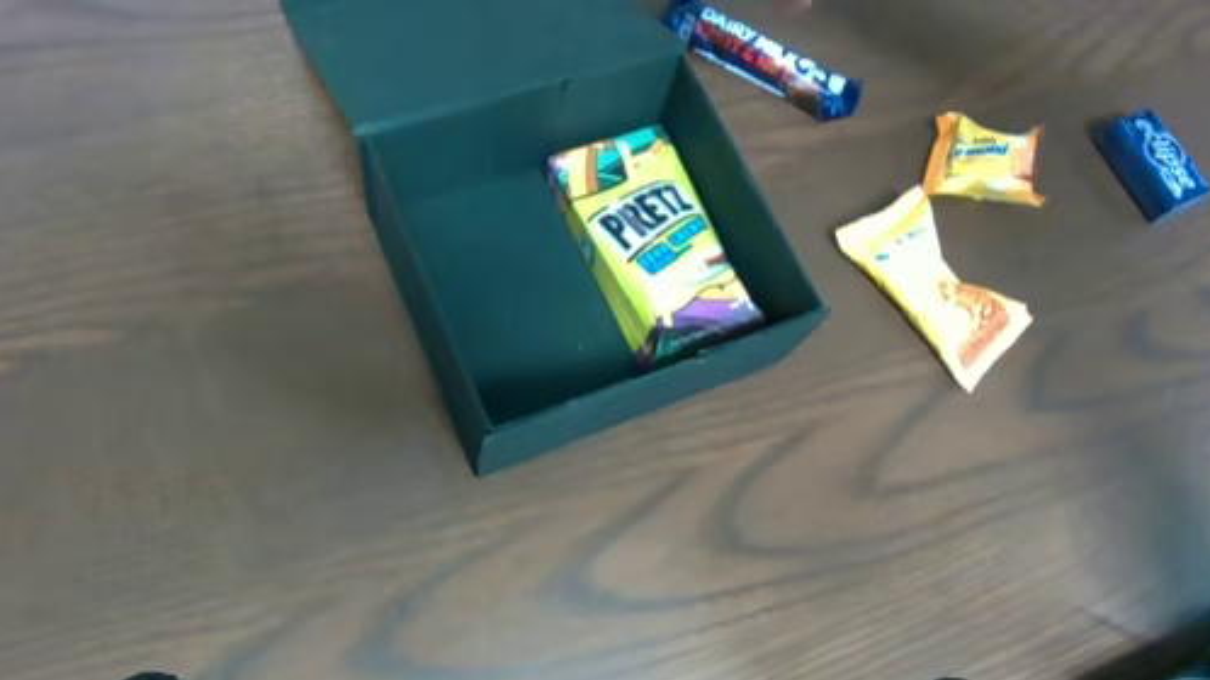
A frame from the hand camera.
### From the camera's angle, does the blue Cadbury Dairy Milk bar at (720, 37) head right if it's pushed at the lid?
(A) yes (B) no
(B) no

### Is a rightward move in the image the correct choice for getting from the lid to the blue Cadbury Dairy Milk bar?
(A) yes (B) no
(A) yes

